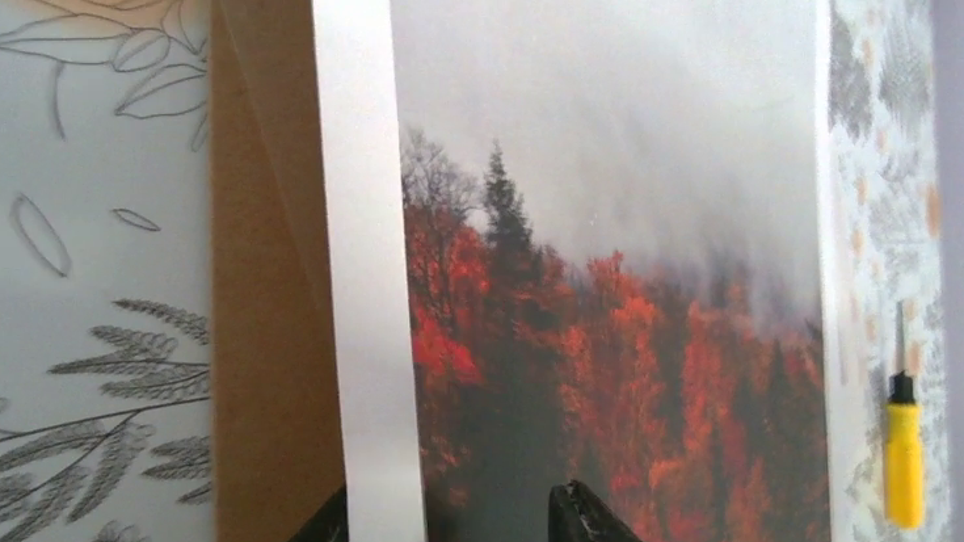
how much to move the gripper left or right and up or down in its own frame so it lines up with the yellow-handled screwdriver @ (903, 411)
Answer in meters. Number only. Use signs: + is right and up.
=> 0.283, -0.140
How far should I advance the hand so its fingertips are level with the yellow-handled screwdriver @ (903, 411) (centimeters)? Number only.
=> 23.0
